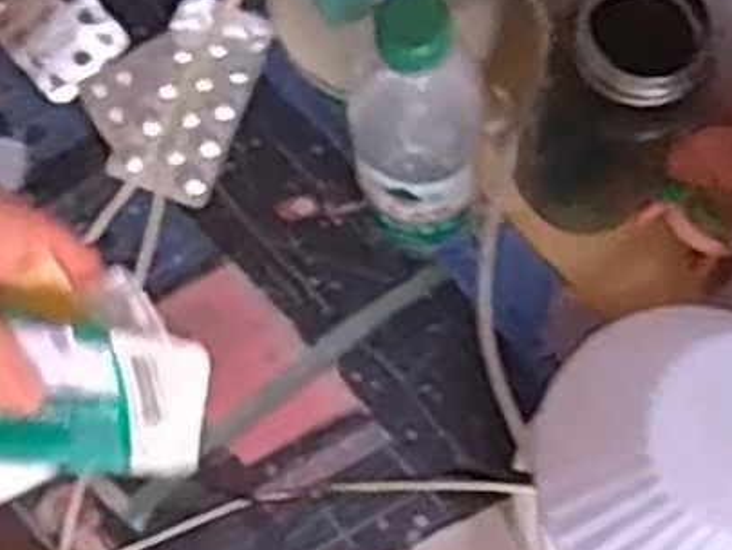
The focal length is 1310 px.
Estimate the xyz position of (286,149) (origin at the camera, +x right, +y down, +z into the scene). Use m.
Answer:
(-0.045, -0.072, 0.750)

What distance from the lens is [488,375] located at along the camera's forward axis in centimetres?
70.9

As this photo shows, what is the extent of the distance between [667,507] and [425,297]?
26.8 centimetres

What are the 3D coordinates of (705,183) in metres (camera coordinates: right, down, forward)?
(0.181, -0.049, 0.691)

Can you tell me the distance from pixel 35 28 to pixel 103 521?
28.2 cm

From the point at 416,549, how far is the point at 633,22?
0.29 metres

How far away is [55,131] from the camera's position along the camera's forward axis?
76.2cm

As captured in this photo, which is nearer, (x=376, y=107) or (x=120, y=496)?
(x=376, y=107)

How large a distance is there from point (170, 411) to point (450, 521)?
217mm

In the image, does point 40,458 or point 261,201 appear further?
point 261,201

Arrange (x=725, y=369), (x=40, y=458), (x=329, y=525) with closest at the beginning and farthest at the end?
(x=725, y=369), (x=40, y=458), (x=329, y=525)

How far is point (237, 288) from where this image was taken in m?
0.73

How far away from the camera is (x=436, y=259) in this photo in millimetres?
730

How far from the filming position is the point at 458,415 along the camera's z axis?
0.70m

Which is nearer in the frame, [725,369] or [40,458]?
[725,369]

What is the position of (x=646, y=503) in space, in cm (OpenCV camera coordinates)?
(10.4, 8.5, 48.8)

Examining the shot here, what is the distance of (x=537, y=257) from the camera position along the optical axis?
72.6cm

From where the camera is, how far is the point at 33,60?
75.7 cm

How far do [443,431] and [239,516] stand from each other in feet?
0.38

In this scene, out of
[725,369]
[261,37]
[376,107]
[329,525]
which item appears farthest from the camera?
[261,37]

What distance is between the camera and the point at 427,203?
25.17 inches

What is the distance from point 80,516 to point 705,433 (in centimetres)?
35.2

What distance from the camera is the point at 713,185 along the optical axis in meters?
0.69
